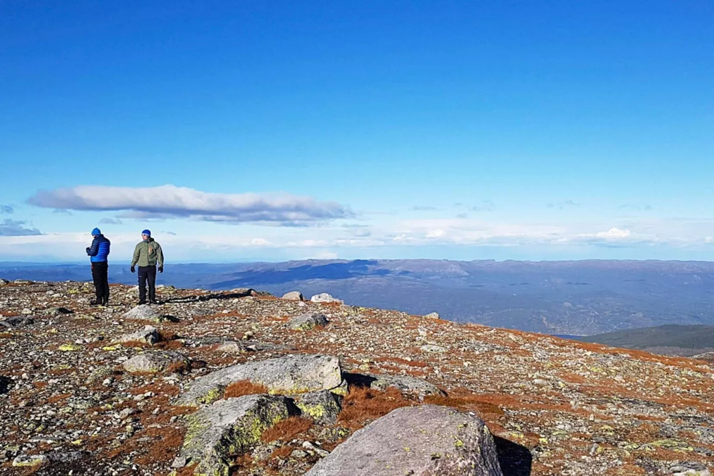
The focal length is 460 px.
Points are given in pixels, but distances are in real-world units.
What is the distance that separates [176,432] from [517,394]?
13.7 metres

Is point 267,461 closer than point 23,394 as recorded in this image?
Yes

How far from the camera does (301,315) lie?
111ft

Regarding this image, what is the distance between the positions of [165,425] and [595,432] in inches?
516

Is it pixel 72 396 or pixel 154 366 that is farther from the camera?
pixel 154 366

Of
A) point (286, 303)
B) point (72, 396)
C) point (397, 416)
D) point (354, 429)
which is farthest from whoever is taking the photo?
point (286, 303)

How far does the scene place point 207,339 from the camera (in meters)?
25.5

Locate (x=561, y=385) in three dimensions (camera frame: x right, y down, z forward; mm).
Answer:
(9690, 6990, 21781)

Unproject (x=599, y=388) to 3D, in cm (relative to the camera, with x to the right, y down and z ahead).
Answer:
(1157, 719, 2195)

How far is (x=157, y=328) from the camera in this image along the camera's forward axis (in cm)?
2677

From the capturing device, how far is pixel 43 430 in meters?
12.9

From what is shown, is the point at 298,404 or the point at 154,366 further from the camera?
the point at 154,366

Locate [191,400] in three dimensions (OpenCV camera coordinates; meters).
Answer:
(-5.34, 5.24, 14.84)

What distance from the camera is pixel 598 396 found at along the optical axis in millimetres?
20016

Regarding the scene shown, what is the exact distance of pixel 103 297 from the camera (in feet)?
112

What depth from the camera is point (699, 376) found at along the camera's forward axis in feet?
87.6

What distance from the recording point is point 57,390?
1600 centimetres

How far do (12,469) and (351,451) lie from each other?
810 cm

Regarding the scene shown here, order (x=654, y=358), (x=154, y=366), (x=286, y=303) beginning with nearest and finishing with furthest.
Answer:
(x=154, y=366) < (x=654, y=358) < (x=286, y=303)

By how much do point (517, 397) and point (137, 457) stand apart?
14242 mm

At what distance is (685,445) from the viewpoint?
13.3m

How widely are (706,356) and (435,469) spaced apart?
6967cm

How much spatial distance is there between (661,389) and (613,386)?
8.34ft
